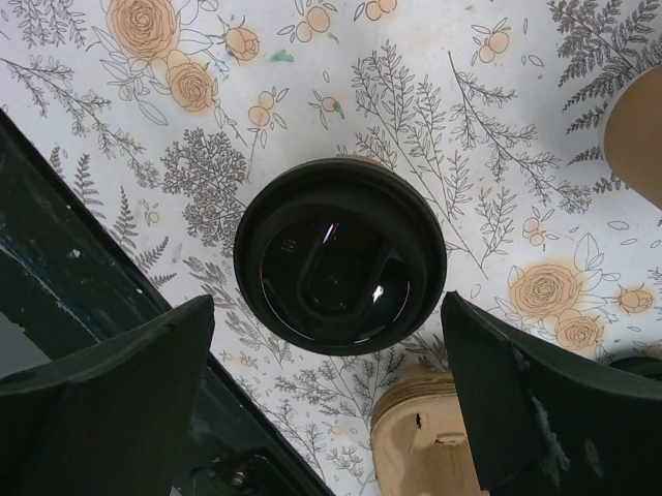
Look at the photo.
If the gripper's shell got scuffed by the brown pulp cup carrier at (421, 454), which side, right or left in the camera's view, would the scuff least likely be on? left
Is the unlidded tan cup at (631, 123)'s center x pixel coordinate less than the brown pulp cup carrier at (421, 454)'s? no
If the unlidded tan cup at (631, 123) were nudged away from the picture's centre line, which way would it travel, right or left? right
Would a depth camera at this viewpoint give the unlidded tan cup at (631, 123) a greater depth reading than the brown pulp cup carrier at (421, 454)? no
